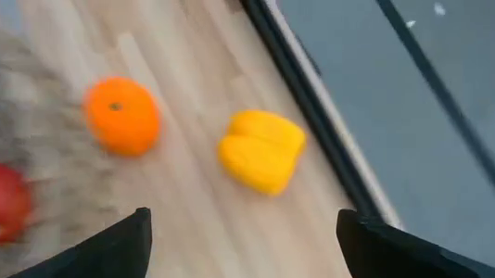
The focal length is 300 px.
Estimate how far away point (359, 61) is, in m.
1.433
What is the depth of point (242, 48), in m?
0.364
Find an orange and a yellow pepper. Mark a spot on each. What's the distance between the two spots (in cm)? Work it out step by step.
Orange: pixel (119, 105), depth ≈ 28.3 cm
Yellow pepper: pixel (263, 142), depth ≈ 27.4 cm
Offset in the image plane ≈ 13.9 cm
Depth offset = 28.3 − 27.4 = 0.9 cm
Total distance = √(offset in the image plane² + depth offset²) = √(13.9² + 0.9²) = 13.9 cm
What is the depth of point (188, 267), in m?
0.303
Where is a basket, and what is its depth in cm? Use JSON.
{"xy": [4, 116], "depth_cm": 30.5}
